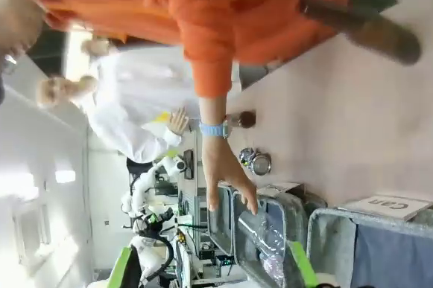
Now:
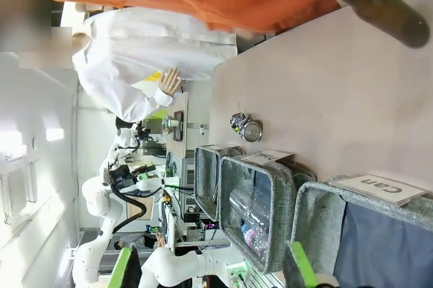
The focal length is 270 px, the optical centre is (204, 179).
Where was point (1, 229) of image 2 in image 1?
[15, 269]
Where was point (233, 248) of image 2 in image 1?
[250, 282]
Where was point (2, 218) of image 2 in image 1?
[16, 259]
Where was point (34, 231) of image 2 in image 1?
[49, 272]
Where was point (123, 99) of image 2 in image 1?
[133, 140]
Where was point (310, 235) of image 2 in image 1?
[324, 260]
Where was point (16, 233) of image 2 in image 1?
[30, 274]
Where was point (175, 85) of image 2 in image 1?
[183, 125]
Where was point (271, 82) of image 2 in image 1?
[276, 115]
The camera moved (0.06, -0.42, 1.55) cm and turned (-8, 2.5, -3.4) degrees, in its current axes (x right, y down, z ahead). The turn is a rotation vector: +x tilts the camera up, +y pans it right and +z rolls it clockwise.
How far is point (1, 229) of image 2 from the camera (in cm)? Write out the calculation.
In image 1: (15, 269)
Lens distortion: too large to triangulate
Estimated depth ≈ 206.6 cm
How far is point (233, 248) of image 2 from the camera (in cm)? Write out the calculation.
In image 1: (250, 282)
Lens distortion: too large to triangulate
Estimated depth ≈ 113.1 cm
